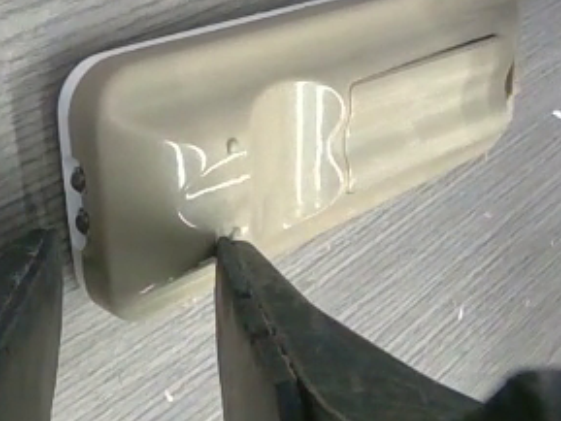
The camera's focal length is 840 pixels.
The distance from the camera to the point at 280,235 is 0.166 metres.
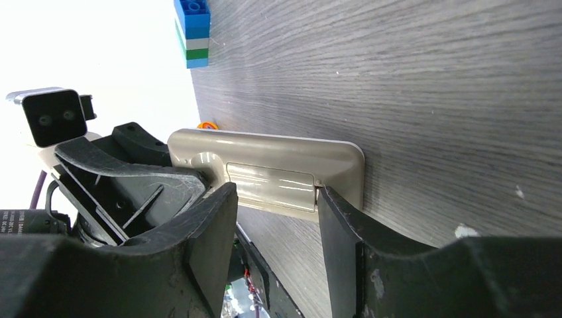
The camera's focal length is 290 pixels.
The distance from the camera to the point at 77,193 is 0.212 metres.
